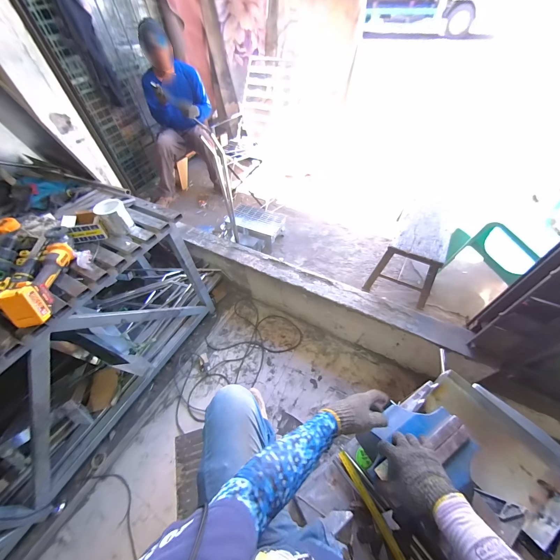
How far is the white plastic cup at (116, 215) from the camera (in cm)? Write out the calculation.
Edges: (104, 200), (124, 235)
Actual span: about 16.8 cm
Span in pixels = sqrt((124 - 104)^2 + (235 - 200)^2) = 40 px
Focal length: about 240 px
Depth = focal length * actual span / span in pixels = 240 * 16.8 / 40 = 100.8 cm
